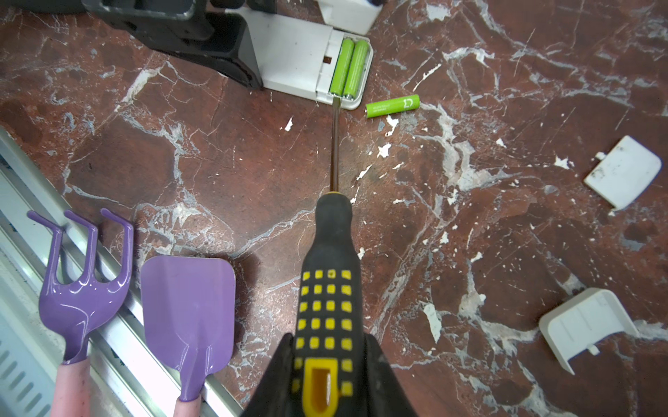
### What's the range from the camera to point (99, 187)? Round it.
Close to 0.21 m.

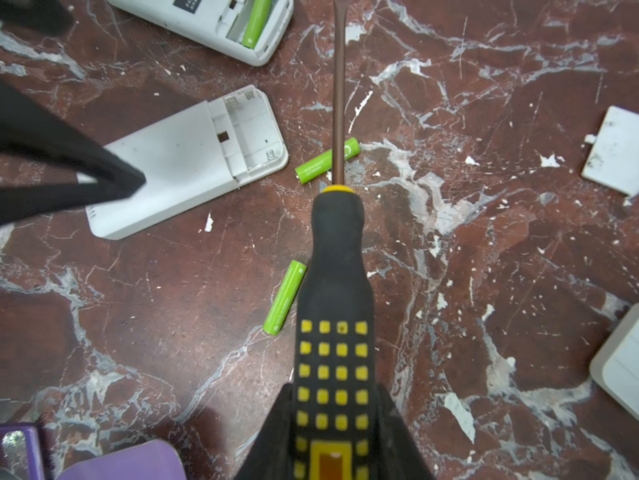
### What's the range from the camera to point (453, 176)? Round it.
Close to 0.17 m.

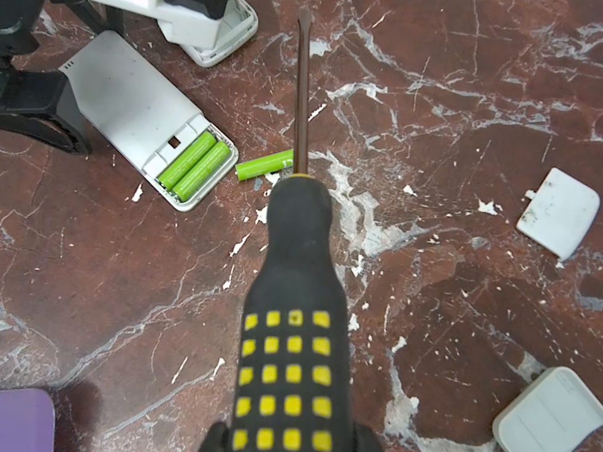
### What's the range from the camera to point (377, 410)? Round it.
Close to 0.24 m.

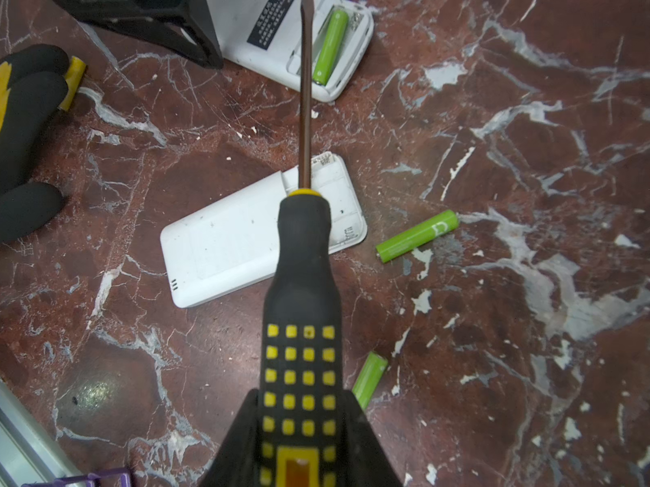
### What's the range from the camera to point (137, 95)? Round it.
Close to 0.21 m.

